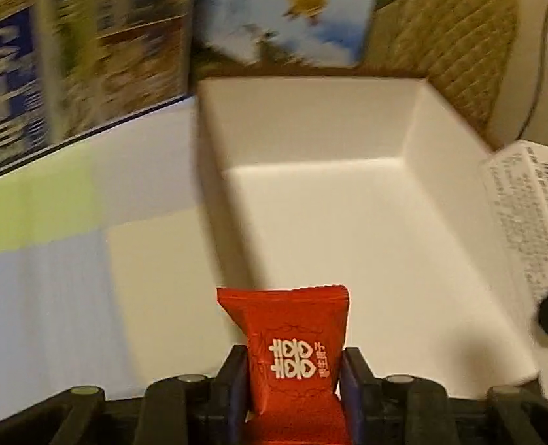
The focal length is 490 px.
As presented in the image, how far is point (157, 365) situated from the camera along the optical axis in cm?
33.8

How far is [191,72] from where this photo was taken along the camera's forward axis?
0.608m

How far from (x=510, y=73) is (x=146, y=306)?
81.2cm

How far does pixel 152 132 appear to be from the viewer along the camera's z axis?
21.29 inches

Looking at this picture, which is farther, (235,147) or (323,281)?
(235,147)

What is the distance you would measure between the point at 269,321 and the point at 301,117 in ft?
1.199

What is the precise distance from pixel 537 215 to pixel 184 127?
445mm

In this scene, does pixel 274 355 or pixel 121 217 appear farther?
pixel 121 217

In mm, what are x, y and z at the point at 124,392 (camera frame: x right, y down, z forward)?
(-106, 118, 318)

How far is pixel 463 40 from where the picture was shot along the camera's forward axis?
759 mm

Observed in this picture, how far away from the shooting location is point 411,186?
52.7 centimetres

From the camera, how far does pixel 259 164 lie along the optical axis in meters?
0.513

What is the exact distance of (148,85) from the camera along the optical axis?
0.542m

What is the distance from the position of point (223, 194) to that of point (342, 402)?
0.219m

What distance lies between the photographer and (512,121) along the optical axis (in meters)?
0.869

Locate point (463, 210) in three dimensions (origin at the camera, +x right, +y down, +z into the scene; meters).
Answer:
(0.186, -0.013, 0.456)

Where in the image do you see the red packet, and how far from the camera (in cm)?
(293, 366), 13.6 cm

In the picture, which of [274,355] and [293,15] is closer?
[274,355]
